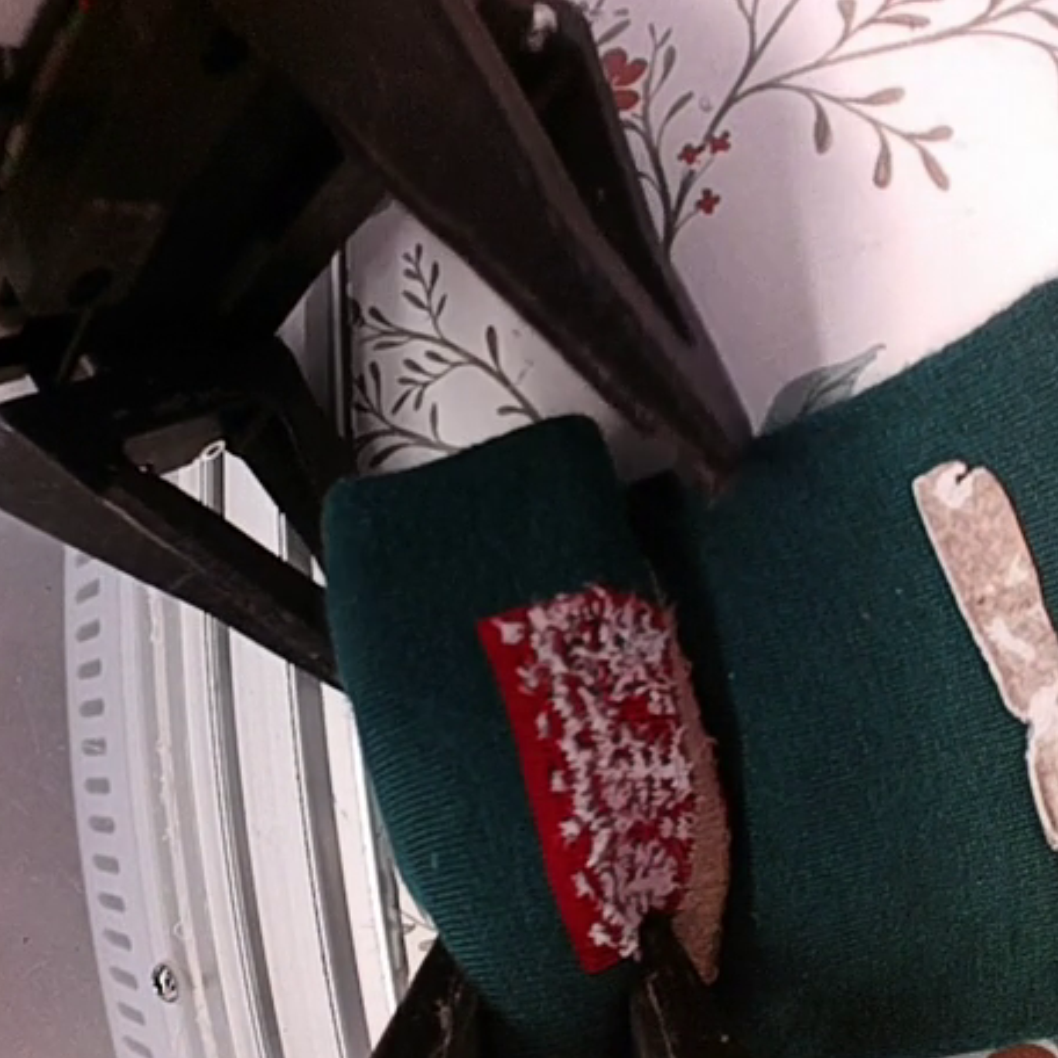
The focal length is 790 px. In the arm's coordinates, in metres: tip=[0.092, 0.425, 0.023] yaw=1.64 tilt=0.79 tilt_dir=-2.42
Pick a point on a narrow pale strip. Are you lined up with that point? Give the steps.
Narrow pale strip: at (1008, 622)
Where the gripper would land, going straight down: (613, 918)
Offset right in the image ≈ 0.056 m
Offset up in the image ≈ 0.039 m
Image right, in the arm's axes = (cos(yaw), sin(yaw)) = (cos(1.64), sin(1.64)) = (-0.069, 0.998)
Image up, in the arm's axes = (-sin(yaw), cos(yaw)) = (-0.998, -0.069)
Move = offset right × image right + offset up × image up = 0.056 × (-0.069, 0.998) + 0.039 × (-0.998, -0.069) = (-0.043, 0.053) m
New position = tip + move = (0.092, 0.425) + (-0.043, 0.053) = (0.049, 0.478) m
Distance to move = √((-0.043)² + 0.053²) = 0.068 m
Lined up (within 0.02 m)? 0.068 ≥ 0.02, so no
